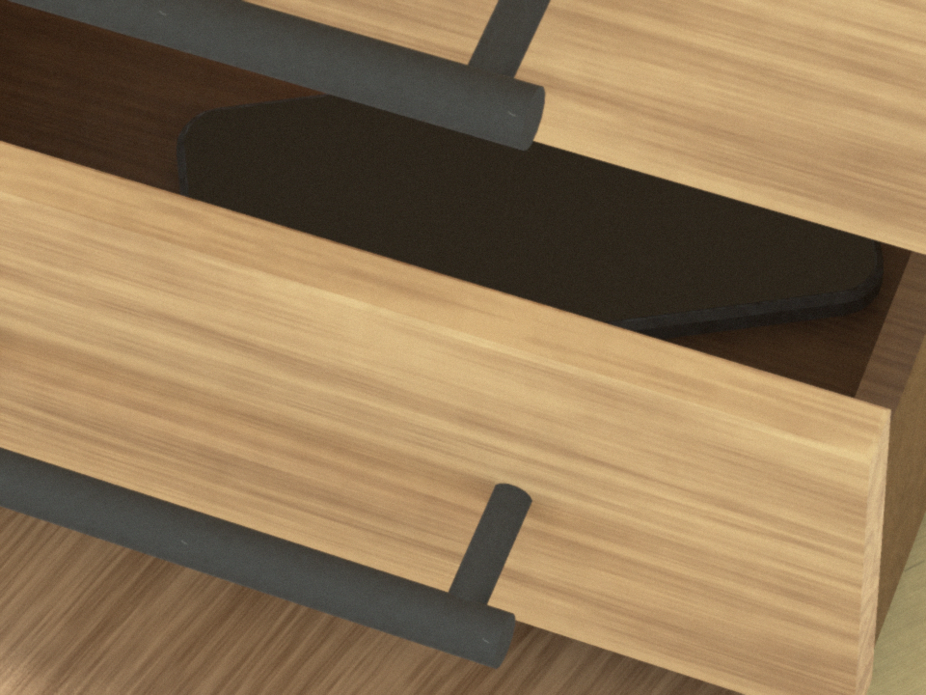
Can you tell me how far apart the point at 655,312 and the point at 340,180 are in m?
0.077

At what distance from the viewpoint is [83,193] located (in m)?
0.693

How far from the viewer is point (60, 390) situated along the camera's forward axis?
0.753 m

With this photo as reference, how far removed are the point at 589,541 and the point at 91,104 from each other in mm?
184

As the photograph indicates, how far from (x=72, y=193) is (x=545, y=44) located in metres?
0.105

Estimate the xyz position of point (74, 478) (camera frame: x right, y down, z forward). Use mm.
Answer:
(-75, 25, 718)

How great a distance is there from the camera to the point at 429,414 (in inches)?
27.59

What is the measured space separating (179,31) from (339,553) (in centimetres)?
18.1

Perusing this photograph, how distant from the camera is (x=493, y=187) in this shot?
807 millimetres

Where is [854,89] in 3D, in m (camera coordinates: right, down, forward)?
(0.065, -0.043, 0.616)

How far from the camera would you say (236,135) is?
2.685 feet

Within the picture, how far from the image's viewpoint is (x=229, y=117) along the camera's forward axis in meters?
0.821

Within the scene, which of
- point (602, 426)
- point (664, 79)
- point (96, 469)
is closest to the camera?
point (664, 79)

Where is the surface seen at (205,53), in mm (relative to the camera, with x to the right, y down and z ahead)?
(-43, -49, 615)

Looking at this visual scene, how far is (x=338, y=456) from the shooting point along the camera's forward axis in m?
0.730

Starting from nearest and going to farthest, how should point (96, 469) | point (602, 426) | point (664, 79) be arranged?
point (664, 79) → point (602, 426) → point (96, 469)

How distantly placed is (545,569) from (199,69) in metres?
0.166

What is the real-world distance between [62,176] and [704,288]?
0.159 m

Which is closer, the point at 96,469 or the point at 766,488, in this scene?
the point at 766,488

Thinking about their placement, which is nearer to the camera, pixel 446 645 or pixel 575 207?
pixel 446 645

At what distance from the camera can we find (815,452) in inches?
25.86

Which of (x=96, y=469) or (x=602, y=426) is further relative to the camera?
(x=96, y=469)

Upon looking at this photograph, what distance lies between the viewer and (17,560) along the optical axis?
2.619ft
